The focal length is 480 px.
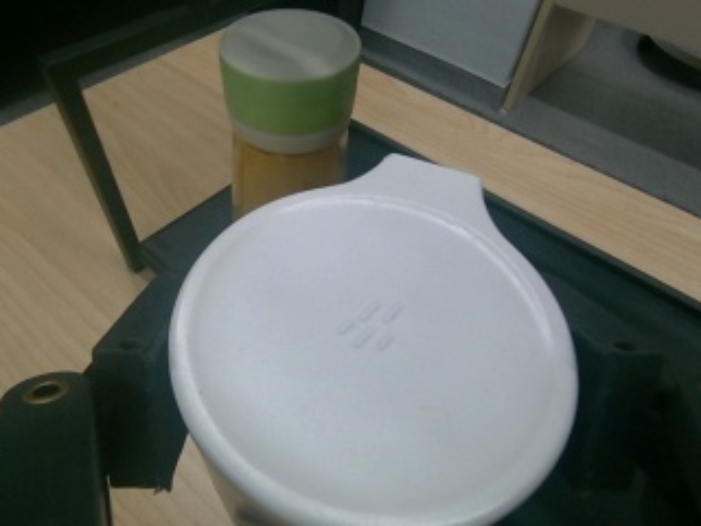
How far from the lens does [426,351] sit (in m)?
0.074

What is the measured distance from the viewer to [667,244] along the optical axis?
392mm

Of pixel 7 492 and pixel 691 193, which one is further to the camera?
pixel 691 193

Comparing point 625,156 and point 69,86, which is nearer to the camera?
point 69,86

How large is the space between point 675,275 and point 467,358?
36.9 centimetres

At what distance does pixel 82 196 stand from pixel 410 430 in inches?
14.94

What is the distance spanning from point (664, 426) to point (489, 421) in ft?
0.082

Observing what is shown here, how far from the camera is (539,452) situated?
0.215ft

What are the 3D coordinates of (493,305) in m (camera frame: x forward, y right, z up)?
(0.081, 0.023, -0.007)

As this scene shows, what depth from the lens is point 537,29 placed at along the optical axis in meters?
1.475

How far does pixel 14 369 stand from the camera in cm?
26.5

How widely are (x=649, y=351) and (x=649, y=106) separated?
204.9 cm

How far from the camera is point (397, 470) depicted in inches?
2.44

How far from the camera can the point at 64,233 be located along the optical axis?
336 millimetres

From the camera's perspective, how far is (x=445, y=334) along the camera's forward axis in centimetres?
7.6

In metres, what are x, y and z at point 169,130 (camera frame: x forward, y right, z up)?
(0.426, -0.167, 0.122)
